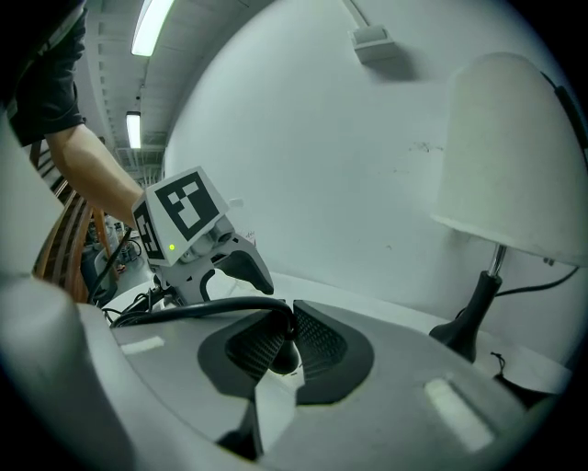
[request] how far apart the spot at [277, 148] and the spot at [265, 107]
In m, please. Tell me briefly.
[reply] Looks like 0.162 m.
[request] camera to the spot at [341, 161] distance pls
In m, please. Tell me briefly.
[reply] Estimated at 0.257 m.
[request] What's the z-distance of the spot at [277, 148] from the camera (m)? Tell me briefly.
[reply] Looks like 0.348 m.
